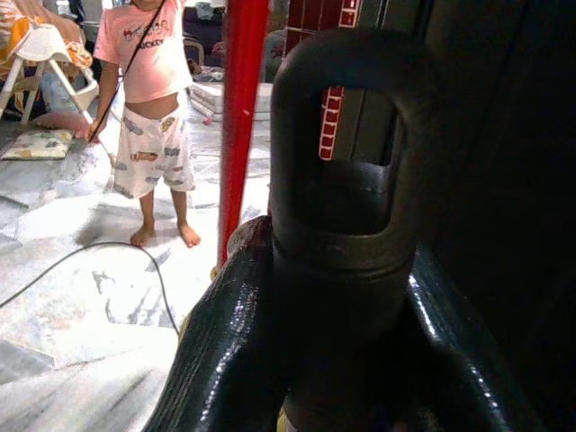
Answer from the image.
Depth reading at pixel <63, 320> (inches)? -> I'd say 40.6 inches.
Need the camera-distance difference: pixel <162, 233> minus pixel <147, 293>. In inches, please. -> Estimated 11.0 inches.
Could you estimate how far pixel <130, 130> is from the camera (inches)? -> It's 46.6 inches away.
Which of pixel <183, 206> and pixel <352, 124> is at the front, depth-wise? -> Pixel <352, 124> is closer to the camera.
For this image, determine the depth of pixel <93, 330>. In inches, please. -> Roughly 40.1 inches from the viewpoint.
